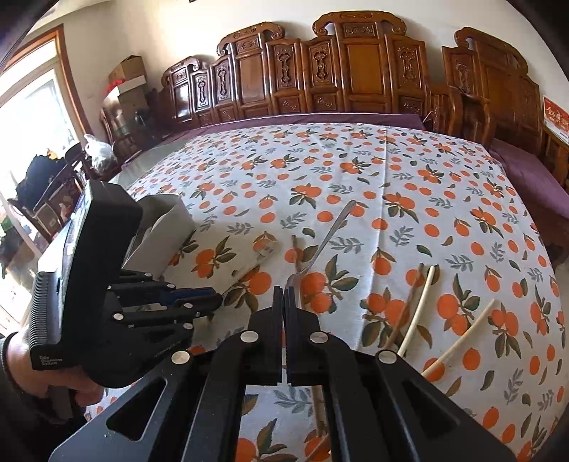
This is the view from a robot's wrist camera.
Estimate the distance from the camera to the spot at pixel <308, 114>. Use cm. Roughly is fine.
105 cm
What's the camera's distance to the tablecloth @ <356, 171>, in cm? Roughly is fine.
34 cm
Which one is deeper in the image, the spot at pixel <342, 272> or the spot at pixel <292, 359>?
The spot at pixel <342, 272>
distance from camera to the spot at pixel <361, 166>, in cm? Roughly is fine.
35 cm
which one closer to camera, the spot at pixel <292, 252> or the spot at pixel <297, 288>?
The spot at pixel <297, 288>
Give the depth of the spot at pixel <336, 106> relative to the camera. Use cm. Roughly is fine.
103 cm
